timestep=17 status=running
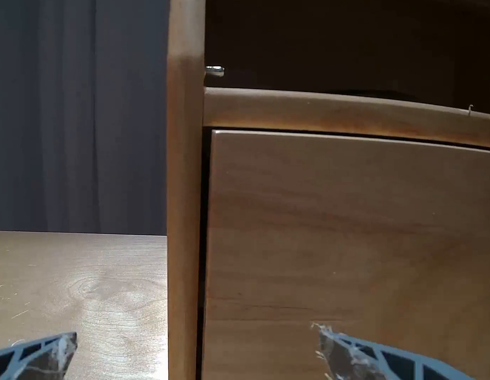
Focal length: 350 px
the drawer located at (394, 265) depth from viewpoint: 148 millimetres
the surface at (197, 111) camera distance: 133 millimetres
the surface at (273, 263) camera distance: 141 millimetres
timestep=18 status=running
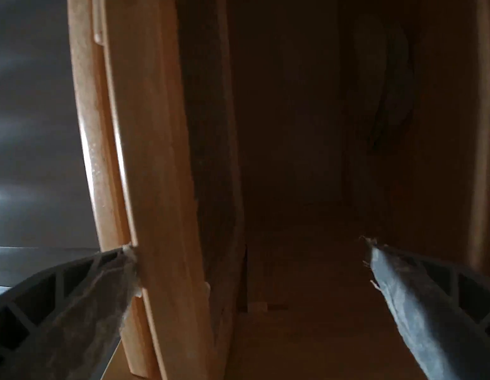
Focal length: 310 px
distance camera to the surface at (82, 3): 118 millimetres
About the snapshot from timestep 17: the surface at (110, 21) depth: 896 millimetres
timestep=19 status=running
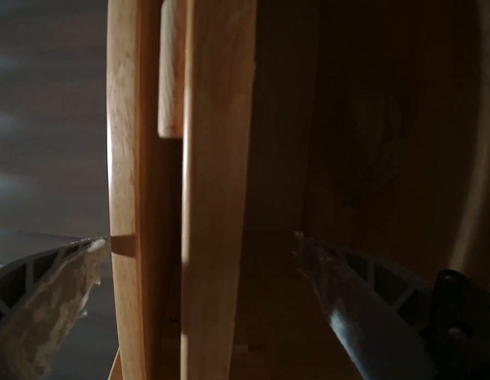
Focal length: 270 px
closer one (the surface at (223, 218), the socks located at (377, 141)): The surface at (223, 218)
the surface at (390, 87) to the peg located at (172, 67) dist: 220 millimetres
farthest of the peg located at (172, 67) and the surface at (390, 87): The surface at (390, 87)
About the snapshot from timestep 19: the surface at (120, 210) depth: 106 millimetres
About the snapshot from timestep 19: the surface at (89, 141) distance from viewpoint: 846 millimetres
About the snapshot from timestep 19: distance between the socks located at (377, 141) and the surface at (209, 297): 189 millimetres
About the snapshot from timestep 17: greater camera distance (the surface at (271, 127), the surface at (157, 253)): The surface at (157, 253)
